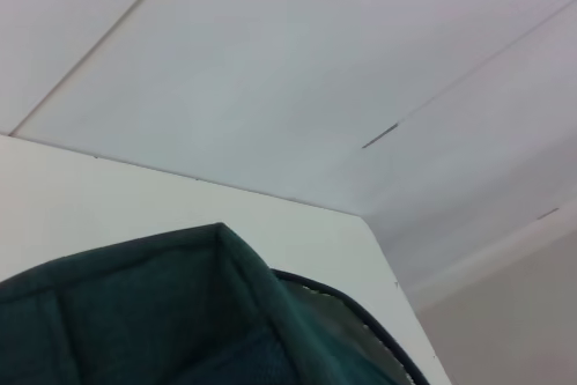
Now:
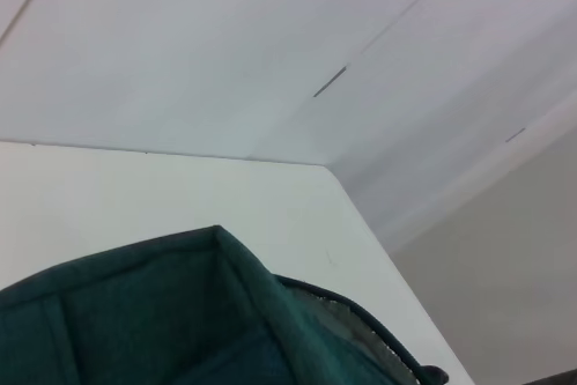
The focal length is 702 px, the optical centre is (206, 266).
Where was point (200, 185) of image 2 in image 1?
[243, 218]
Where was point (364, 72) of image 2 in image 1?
[415, 130]
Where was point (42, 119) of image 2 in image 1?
[108, 134]
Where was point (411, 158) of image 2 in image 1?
[445, 221]
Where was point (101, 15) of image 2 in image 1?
[183, 44]
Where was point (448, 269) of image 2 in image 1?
[465, 337]
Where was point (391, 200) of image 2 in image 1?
[419, 260]
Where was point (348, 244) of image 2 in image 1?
[377, 295]
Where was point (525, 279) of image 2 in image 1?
[542, 357]
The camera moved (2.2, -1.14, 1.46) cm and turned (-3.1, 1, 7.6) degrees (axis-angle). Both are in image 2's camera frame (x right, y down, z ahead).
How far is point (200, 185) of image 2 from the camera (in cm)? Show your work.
Same point in image 1: (243, 218)
Lens distortion: small
Without the rotation = (243, 218) rotated by (3.1, -1, -7.6) degrees = (222, 176)
Disparity in x = 222 - 200 = 22 px
Pixels from centre = 222 - 206 = 16 px
Depth = (focal length · move right - pixels from centre · move ahead) / disparity = (702 · 2.2 - 16 · 1.46) / 22 = (1544.4 - 23.36) / 22 = 1521.04 / 22 = 69.1 cm
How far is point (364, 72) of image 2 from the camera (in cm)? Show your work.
Same point in image 1: (415, 130)
Lens distortion: small
Without the rotation = (415, 130) rotated by (3.1, -1, -7.6) degrees = (382, 65)
Disparity in x = 382 - 364 = 18 px
Pixels from centre = 382 - 206 = 176 px
Depth = (focal length · move right - pixels from centre · move ahead) / disparity = (702 · 2.2 - 176 · 1.46) / 18 = (1544.4 - 256.96) / 18 = 1287.44 / 18 = 71.5 cm
